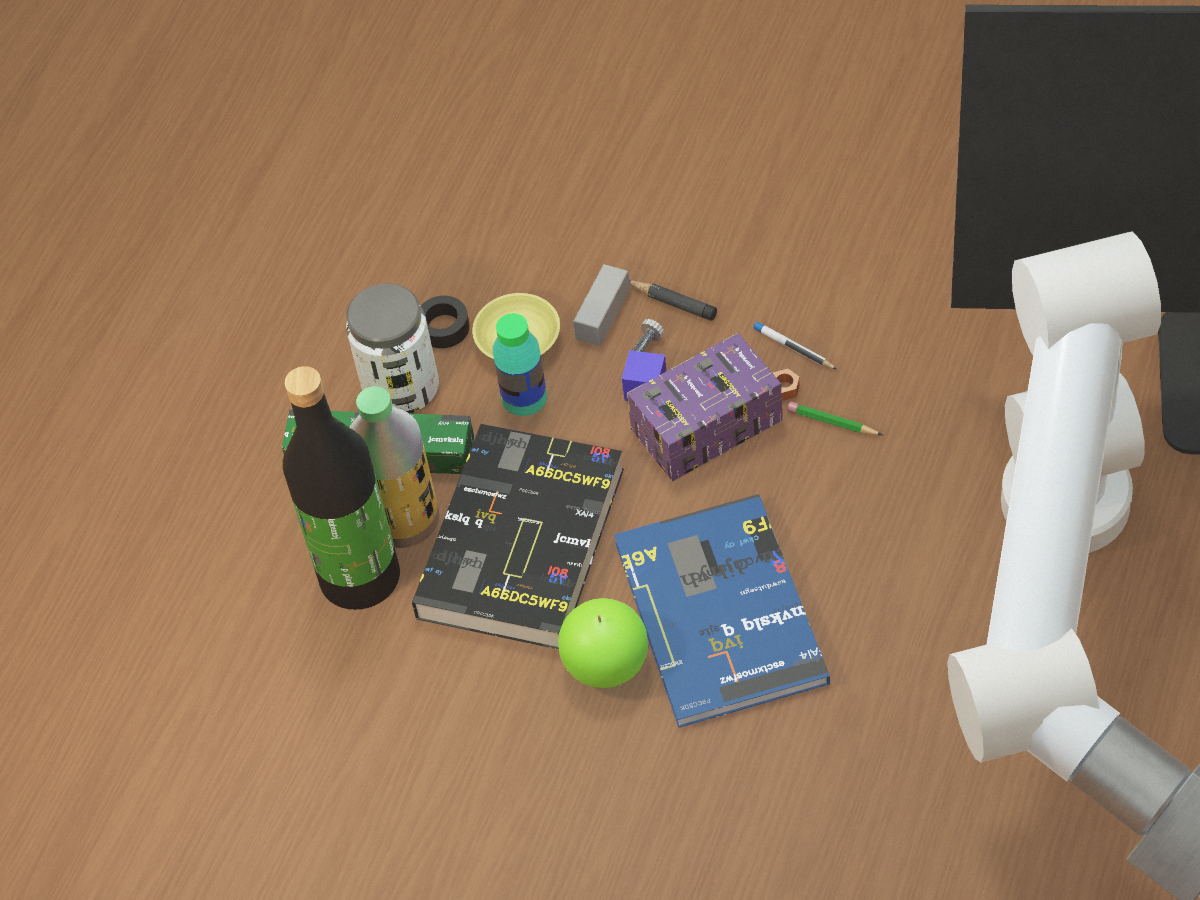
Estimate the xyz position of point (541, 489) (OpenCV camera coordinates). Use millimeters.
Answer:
(-54, 37, 2389)

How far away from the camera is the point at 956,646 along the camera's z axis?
2.291 metres

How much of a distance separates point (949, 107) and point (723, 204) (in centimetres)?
26.3

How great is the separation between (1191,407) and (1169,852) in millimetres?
541

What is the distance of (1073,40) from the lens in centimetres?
207.5

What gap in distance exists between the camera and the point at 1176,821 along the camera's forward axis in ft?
6.572

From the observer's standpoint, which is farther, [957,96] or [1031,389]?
[957,96]

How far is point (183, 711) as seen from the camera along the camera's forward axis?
2.317 m

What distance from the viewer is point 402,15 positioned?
110.34 inches

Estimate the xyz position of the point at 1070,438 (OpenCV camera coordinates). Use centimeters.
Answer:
(37.9, -0.9, 207.4)

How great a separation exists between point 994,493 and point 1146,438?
0.155 m

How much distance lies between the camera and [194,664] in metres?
2.345

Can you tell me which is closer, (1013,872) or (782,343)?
(1013,872)

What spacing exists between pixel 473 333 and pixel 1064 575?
2.320ft

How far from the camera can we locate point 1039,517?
6.770ft

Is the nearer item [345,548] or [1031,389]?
[1031,389]

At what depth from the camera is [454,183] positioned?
2656 millimetres
